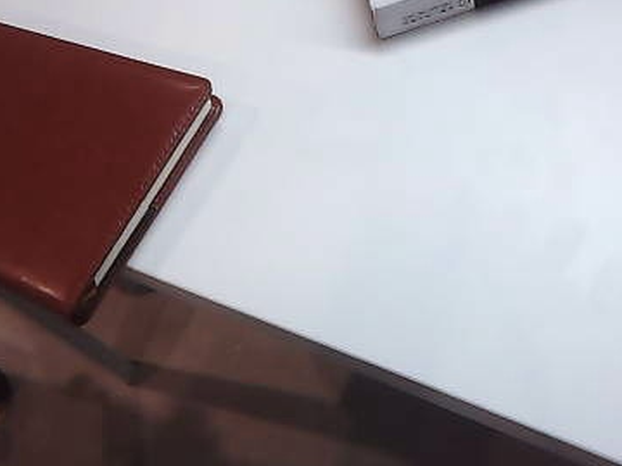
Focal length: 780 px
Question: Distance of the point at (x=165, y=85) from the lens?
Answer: about 43.4 cm

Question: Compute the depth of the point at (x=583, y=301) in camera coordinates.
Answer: about 33.4 cm

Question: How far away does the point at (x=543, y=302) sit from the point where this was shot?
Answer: about 33.9 cm

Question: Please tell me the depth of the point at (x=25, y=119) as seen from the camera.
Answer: about 45.4 cm

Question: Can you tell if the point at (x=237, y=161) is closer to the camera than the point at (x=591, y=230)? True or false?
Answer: false

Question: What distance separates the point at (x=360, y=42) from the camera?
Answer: about 44.1 cm

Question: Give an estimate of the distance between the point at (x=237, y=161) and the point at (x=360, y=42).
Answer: about 9.7 cm

